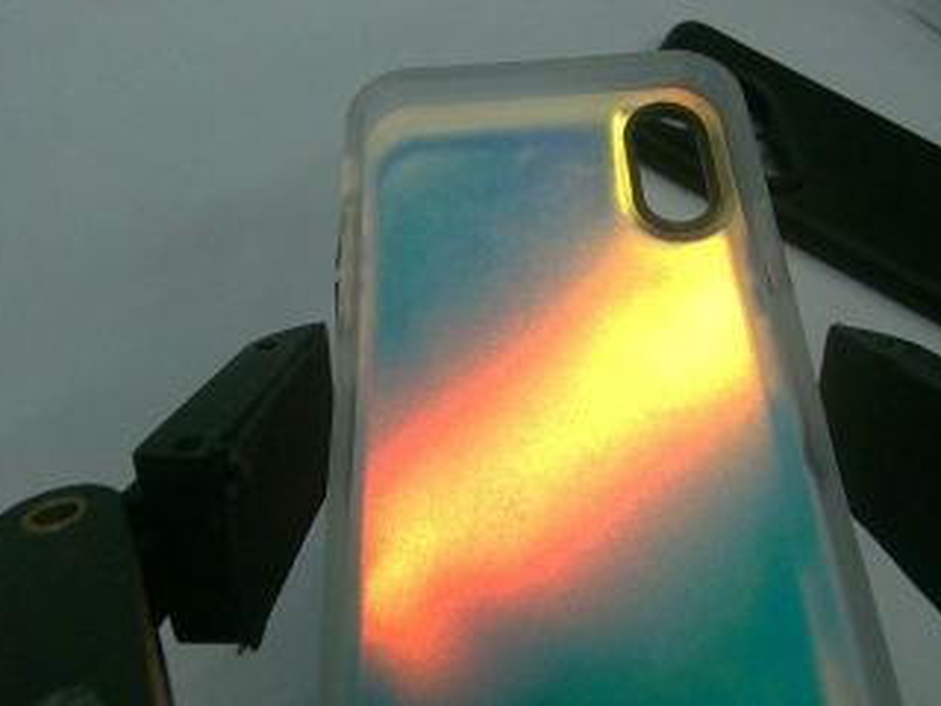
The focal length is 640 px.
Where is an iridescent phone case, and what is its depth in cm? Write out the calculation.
Pixel: (563, 442)
Opposite edges: (336, 378), (813, 378)
Size in pixels = 813 − 336 = 477 px
Actual size ≈ 6.3 cm
Distance from the camera = focal length × actual size ÷ size in pixels = 640 × 6.3 ÷ 477 = 8.5 cm
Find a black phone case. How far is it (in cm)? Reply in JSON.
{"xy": [916, 222], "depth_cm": 21.8}
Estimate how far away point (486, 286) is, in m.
0.091
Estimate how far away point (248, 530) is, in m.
0.068
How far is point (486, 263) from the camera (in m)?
0.093
